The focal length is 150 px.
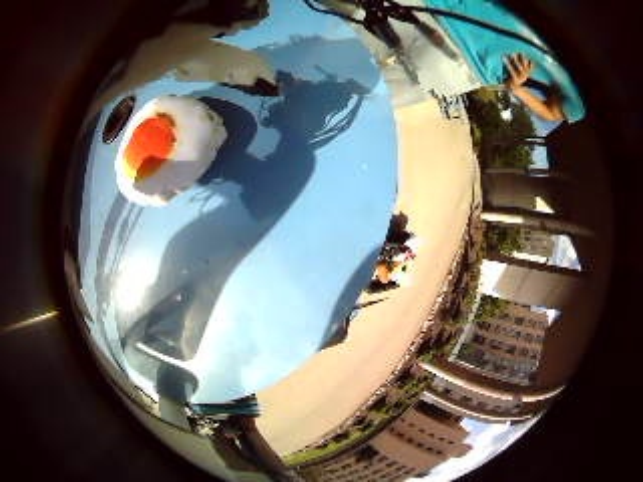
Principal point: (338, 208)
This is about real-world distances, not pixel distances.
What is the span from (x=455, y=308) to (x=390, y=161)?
234.00 inches

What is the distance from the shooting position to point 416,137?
67.87 inches

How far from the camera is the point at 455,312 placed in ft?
11.983

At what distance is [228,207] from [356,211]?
0.193 metres

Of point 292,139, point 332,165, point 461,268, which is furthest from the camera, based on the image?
point 461,268

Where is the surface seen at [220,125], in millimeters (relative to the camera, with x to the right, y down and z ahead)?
(-112, -94, 106)

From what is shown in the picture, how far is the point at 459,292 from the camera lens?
12.703ft

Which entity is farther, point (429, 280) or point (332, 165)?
point (429, 280)

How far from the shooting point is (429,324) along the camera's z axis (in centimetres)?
322.7

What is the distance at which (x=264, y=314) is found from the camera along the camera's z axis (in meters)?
0.185

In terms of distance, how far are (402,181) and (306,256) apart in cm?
165.5

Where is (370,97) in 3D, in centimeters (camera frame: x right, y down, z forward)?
(7.2, -25.4, 24.6)

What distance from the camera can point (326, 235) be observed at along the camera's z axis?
0.231m

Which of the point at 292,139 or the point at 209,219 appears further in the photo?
the point at 292,139

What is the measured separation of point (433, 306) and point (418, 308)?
1.320 meters

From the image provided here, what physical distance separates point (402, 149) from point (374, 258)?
5.482ft

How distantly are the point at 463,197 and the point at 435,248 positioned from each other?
105.00 inches

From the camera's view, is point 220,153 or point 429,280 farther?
point 429,280

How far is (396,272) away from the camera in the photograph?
1.225 m

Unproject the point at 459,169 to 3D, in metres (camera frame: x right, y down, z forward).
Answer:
(3.339, -1.425, 3.206)

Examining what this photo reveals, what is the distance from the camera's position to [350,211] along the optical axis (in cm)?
25.1

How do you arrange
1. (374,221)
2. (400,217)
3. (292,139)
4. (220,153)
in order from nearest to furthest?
(220,153), (292,139), (374,221), (400,217)

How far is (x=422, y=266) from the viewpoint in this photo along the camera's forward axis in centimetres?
224.1
